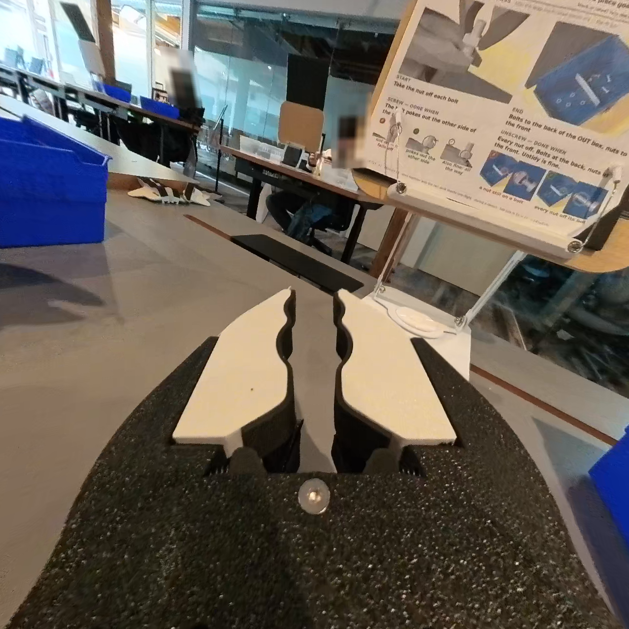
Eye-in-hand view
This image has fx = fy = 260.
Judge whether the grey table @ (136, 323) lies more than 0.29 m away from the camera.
Nope
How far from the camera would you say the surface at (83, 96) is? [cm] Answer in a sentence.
The estimated depth of the surface at (83, 96) from the camera is 271.5 cm.
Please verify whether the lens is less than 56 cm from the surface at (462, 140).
Yep
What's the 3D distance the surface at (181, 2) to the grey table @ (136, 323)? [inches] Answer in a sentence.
The surface at (181, 2) and the grey table @ (136, 323) are 260.7 in apart.
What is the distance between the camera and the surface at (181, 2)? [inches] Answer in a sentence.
The surface at (181, 2) lies at roughly 164.4 in from the camera.
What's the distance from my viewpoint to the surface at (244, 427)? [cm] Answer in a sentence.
The surface at (244, 427) is at a depth of 6.4 cm.
